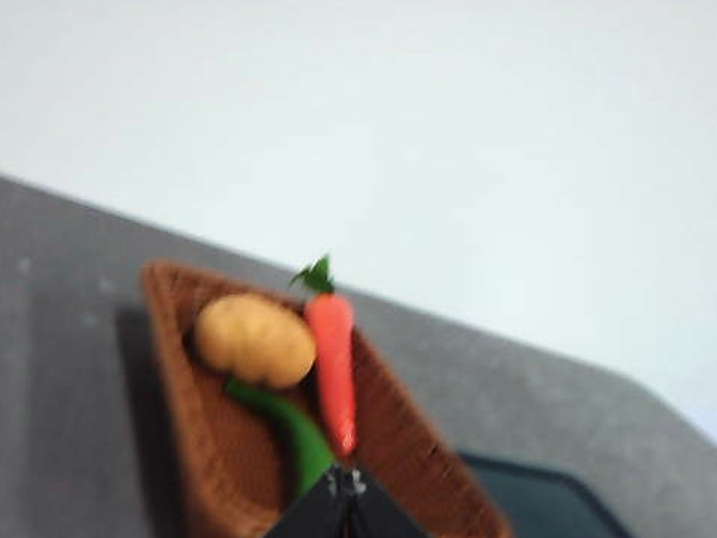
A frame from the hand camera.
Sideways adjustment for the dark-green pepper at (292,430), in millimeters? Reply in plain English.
Relative to the jaws, the side-to-side position of the dark-green pepper at (292,430) is 35 mm left.

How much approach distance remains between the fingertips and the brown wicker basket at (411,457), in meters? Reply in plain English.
The approach-axis offset between the TCP and the brown wicker basket at (411,457) is 0.289 m.

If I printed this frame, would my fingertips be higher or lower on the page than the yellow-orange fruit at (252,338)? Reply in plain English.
In the frame, the fingertips appear lower than the yellow-orange fruit at (252,338).

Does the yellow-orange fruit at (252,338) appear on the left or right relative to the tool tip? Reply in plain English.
Horizontally, the yellow-orange fruit at (252,338) is offset from the gripper to the left.

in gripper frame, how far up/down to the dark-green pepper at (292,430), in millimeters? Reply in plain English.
For the arm to point straight at the dark-green pepper at (292,430), its up/down shift in the end effector's frame is 132 mm down.

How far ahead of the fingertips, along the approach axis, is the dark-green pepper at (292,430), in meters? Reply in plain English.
To be level with the dark-green pepper at (292,430), the gripper must still advance 0.283 m.

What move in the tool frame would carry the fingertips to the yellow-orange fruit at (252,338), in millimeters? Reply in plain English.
In the end effector's own frame, reaching the yellow-orange fruit at (252,338) takes a move of 67 mm left, 87 mm down and 338 mm forward.

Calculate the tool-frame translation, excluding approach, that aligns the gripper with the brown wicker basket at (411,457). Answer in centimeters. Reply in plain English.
The alignment correction needed for the brown wicker basket at (411,457) in the gripper's frame is 4.4 cm right and 15.6 cm down.

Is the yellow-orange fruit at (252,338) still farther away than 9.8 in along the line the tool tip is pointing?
yes

